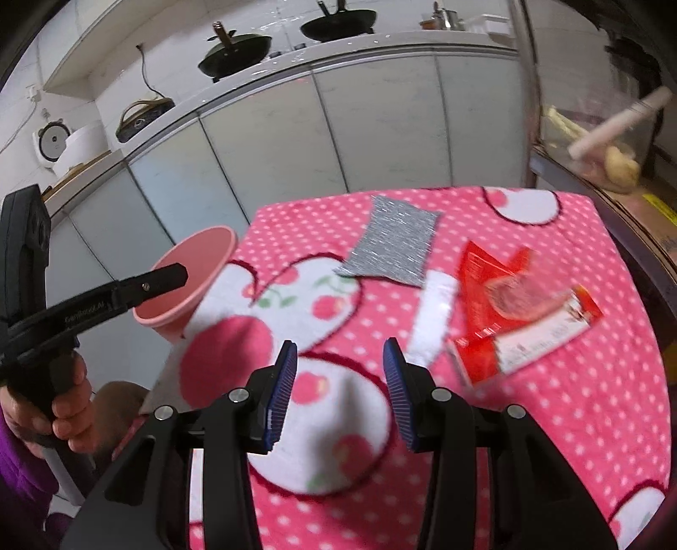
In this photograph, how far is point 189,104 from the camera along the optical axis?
0.60 m

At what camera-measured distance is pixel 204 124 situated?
667 millimetres

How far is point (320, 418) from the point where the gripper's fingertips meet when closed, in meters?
0.08

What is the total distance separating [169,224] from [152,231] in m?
0.08

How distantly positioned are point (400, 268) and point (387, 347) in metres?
0.14

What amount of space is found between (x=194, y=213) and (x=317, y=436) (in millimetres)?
992

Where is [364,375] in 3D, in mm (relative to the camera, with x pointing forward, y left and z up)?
(186, -19, -72)

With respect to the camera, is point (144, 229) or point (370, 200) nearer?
point (370, 200)

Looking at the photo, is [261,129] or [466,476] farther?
[261,129]

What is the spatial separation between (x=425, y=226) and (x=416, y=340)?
0.14 m

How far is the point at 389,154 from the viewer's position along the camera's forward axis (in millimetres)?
803

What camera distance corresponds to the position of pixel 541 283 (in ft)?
0.63

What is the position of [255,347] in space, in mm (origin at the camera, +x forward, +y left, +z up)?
(229, 78, -64)

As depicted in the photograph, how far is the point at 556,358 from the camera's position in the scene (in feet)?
0.47

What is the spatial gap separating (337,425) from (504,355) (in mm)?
124

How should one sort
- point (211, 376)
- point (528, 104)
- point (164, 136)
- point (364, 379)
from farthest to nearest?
point (164, 136) → point (528, 104) → point (211, 376) → point (364, 379)

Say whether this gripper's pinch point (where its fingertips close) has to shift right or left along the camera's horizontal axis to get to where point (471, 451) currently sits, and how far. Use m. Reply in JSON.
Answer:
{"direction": "right", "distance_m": 0.033}

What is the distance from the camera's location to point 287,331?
235mm

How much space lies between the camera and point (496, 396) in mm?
144

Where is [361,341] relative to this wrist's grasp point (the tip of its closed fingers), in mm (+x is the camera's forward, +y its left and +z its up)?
(79, -17, -14)

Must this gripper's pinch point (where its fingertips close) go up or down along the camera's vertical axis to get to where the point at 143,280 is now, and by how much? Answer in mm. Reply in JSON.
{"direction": "up", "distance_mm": 35}

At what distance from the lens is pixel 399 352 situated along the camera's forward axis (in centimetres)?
10.7

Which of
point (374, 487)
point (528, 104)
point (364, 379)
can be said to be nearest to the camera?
point (374, 487)

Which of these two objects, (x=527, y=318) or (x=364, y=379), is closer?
(x=527, y=318)

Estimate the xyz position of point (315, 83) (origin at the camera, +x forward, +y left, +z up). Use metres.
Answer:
(0.623, 0.072, 0.592)

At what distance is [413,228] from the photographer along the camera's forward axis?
27.9cm

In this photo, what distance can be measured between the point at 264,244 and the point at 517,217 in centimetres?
33.1
